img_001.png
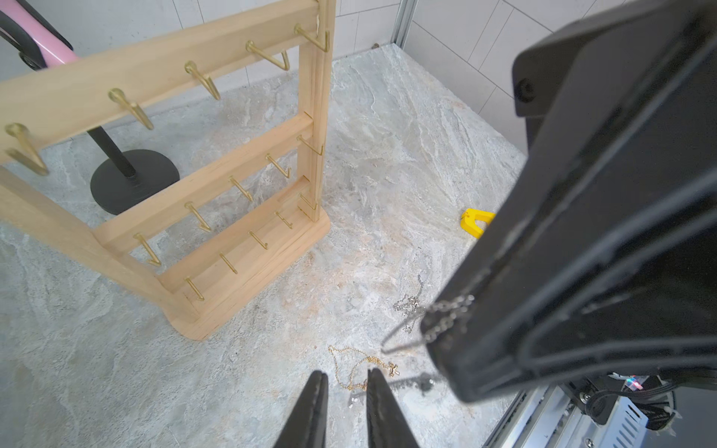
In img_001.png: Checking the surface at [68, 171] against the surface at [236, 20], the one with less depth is the surface at [236, 20].
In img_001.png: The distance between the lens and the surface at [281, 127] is 23.8 cm.
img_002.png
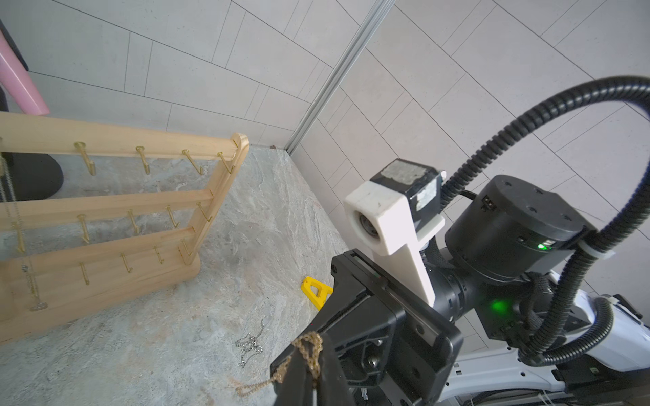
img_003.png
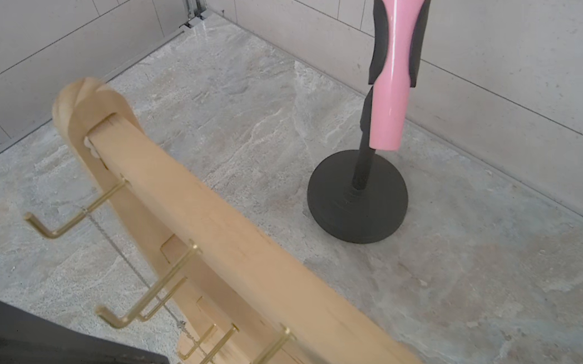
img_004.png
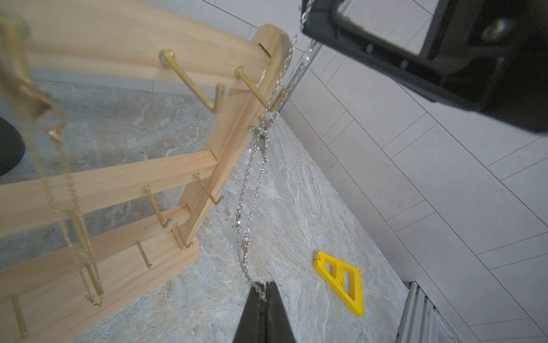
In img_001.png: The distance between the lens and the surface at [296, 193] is 32.3 cm.
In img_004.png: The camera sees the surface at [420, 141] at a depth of 49.9 cm.
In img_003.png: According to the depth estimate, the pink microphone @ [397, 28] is 25.4 cm from the camera.
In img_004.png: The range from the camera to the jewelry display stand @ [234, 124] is 14.8 cm.
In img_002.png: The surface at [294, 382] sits 6.7 cm from the camera.
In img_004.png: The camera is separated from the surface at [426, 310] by 50.8 cm.
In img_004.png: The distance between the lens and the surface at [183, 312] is 24.9 cm.
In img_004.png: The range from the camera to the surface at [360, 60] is 8.8 cm.
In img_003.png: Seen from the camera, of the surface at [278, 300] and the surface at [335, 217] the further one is the surface at [335, 217].
